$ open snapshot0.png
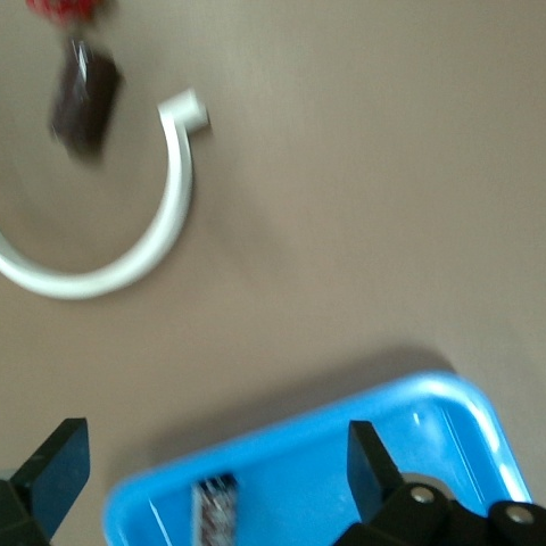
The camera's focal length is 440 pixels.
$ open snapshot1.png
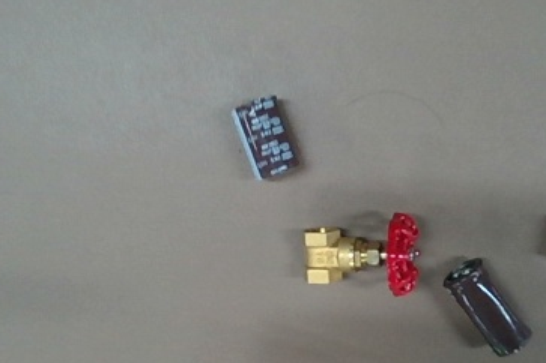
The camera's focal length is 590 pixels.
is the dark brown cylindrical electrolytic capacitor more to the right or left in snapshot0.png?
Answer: left
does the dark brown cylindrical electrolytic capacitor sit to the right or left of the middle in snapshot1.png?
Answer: right
